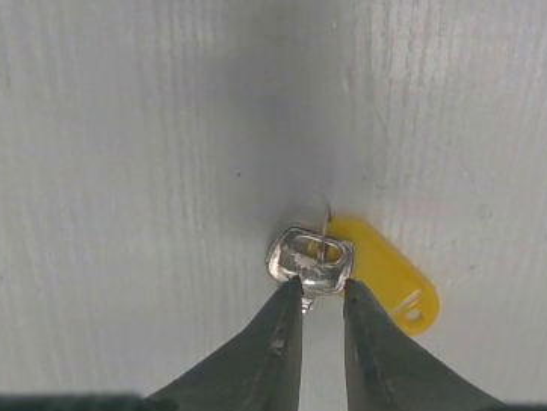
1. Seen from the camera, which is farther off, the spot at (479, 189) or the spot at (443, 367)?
The spot at (479, 189) is the farther one.
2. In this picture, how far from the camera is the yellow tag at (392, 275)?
It's 17.6 cm away.
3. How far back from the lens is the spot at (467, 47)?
About 15.6 cm.
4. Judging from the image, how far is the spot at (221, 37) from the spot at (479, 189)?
It's about 8.5 cm.
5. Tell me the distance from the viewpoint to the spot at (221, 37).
About 15.6 cm from the camera.
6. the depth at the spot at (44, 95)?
Maybe 16.3 cm.
